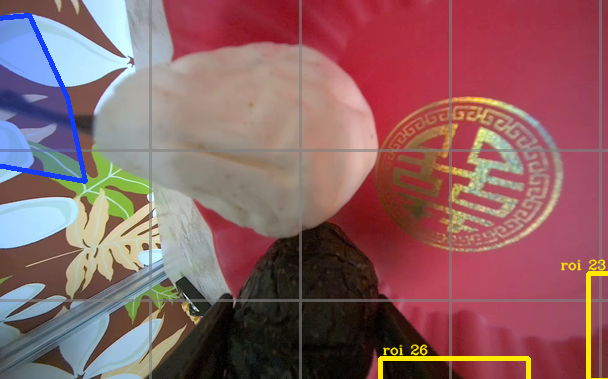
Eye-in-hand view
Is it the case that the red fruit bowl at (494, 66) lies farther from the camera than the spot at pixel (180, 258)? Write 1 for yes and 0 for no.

0

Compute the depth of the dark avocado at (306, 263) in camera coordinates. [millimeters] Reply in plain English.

Depth: 79 millimetres.

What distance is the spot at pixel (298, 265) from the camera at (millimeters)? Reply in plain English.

Around 78 millimetres.

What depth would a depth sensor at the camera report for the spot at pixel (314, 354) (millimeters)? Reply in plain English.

68 millimetres or so.

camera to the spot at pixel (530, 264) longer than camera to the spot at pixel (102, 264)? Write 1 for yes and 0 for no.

0

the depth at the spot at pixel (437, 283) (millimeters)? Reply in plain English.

Maybe 104 millimetres.

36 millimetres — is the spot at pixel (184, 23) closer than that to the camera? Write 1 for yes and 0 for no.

0

